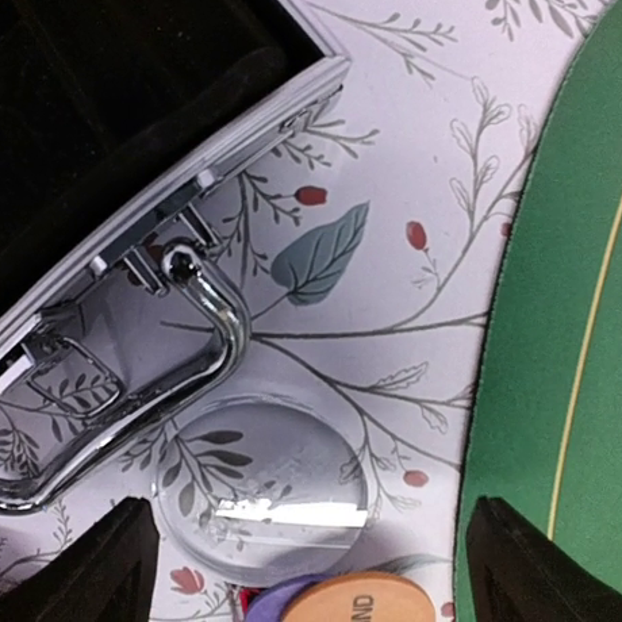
how much up/down does the arm need to go, in the gripper frame, to face the purple disc straight on
[centimetres] Answer: 5 down
What translation of the gripper, in its own frame, lands the fingertips on the chrome handle near 189,273 in centimetres? Answer: 3 to the left, 5 up, 3 forward
left or right to line up w/ the purple disc? Answer: left
